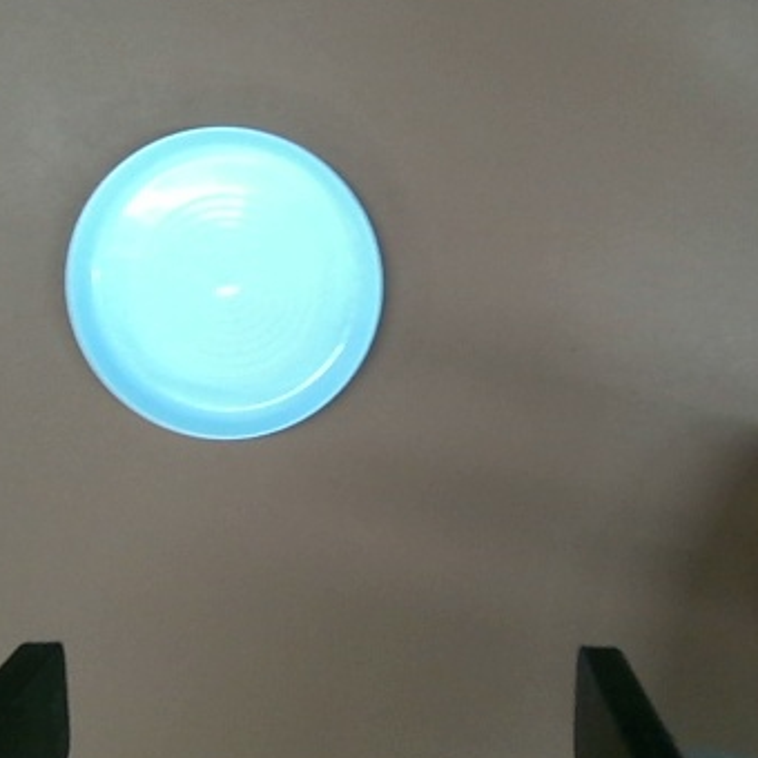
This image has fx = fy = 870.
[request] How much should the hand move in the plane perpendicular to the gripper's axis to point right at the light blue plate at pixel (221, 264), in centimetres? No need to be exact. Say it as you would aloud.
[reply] Left by eight centimetres, then up by nine centimetres.
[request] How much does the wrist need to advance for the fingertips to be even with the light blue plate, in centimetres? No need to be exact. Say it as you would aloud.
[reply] Thirty-seven centimetres.
